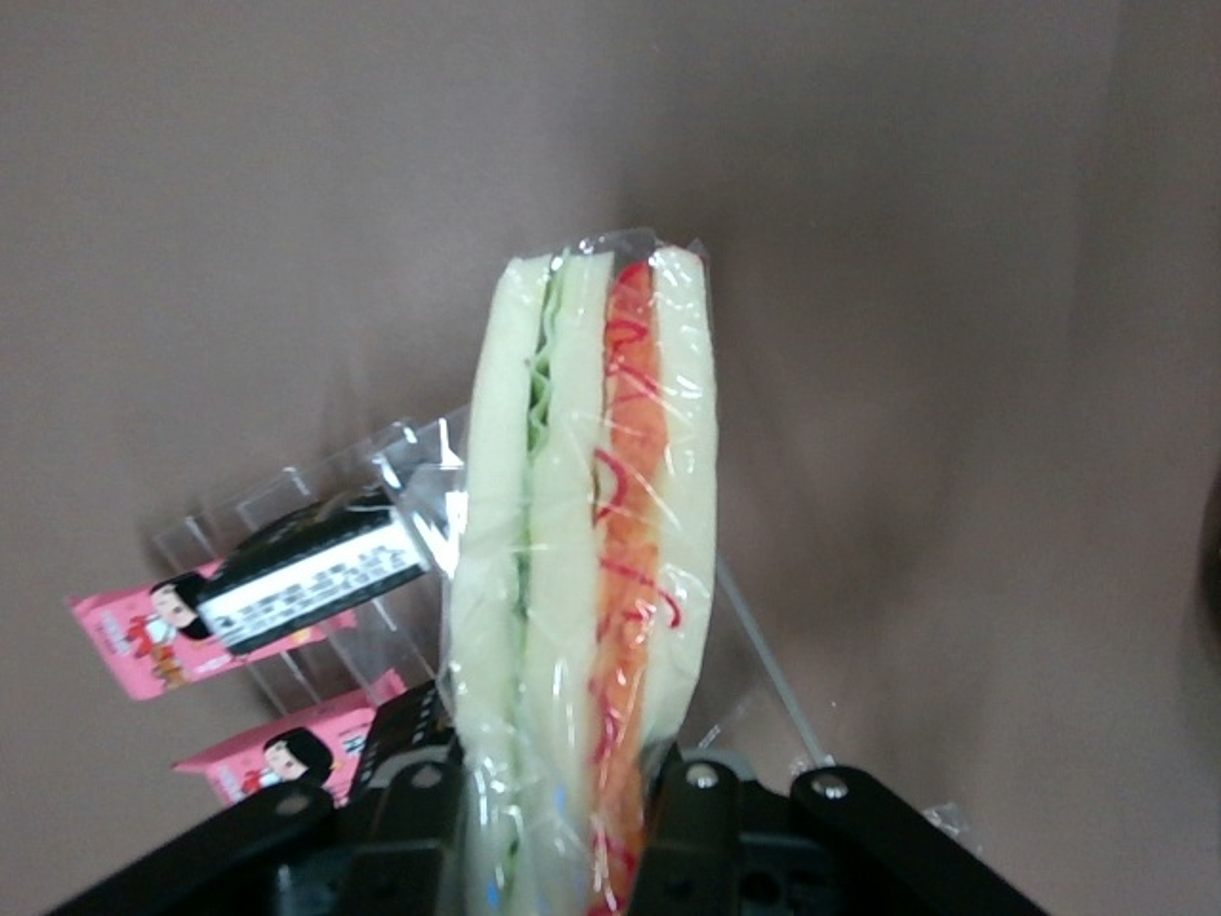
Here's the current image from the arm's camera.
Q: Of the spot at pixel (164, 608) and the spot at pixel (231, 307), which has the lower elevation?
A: The spot at pixel (231, 307).
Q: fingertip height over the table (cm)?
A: 22.4cm.
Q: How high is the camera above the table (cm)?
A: 36.0cm.
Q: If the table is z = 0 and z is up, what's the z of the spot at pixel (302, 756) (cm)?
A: 6.8cm.
